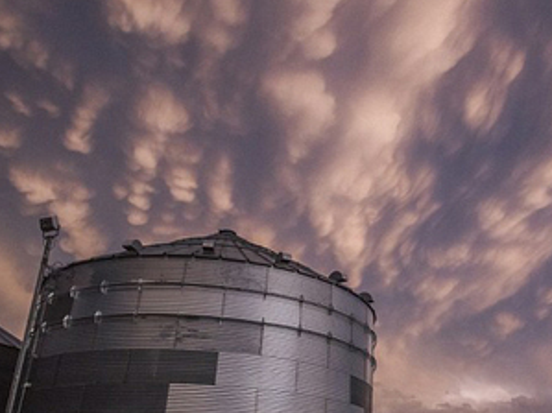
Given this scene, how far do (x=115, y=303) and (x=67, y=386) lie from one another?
546 cm

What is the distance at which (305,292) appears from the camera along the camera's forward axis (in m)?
40.1

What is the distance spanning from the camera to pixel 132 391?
35.0 m

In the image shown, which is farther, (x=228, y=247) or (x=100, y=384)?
(x=228, y=247)

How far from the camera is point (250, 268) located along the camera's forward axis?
129 feet

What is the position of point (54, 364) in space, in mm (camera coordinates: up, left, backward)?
(-9962, 13310, -38716)

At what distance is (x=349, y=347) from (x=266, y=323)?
7.10 meters

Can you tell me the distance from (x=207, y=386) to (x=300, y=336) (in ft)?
22.3

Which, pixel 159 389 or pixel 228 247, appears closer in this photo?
pixel 159 389

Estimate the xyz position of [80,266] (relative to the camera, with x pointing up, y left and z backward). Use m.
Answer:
(-4.22, 12.62, -41.78)

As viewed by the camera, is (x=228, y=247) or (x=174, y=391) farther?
(x=228, y=247)

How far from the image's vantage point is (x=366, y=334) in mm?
43451

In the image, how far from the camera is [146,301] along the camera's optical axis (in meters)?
38.0

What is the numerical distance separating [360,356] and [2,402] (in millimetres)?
24455

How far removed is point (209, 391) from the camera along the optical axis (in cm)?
3459

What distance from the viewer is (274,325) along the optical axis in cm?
3760

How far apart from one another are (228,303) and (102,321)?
7664 mm

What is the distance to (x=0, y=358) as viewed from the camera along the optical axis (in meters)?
43.7

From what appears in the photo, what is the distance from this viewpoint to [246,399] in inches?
1370

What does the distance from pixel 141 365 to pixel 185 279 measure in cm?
591

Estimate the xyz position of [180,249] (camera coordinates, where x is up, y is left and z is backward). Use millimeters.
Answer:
(-3248, 6423, -42815)
